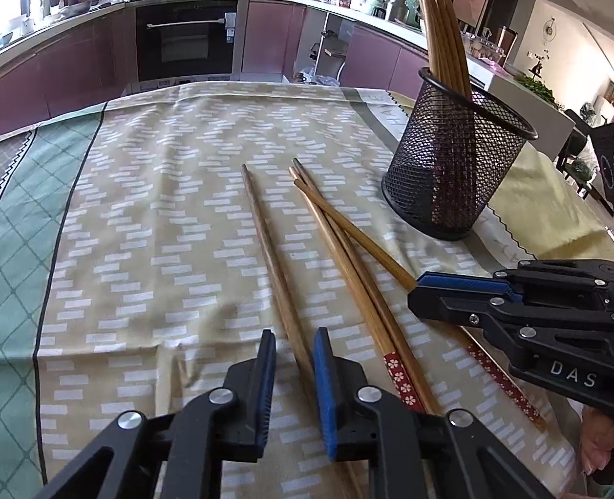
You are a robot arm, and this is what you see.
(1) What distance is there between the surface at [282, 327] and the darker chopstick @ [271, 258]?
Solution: The 3D distance between the surface at [282, 327] and the darker chopstick @ [271, 258] comes to 4.0 cm.
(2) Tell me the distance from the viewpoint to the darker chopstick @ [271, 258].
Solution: The z-distance from the camera to the darker chopstick @ [271, 258] is 16.0 cm.
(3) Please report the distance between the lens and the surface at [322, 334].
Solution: The surface at [322, 334] lies at roughly 11.7 cm from the camera.
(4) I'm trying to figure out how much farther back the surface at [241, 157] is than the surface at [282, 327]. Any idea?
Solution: The range offset of the surface at [241, 157] beyond the surface at [282, 327] is 8.0 cm.
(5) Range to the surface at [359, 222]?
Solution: The camera sees the surface at [359, 222] at a depth of 19.5 cm.
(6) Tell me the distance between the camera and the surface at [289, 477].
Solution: The image puts the surface at [289, 477] at a depth of 9.3 cm.
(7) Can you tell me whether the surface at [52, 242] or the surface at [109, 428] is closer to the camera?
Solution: Comparing how far the surface at [52, 242] and the surface at [109, 428] are from the camera, the nearer is the surface at [109, 428].
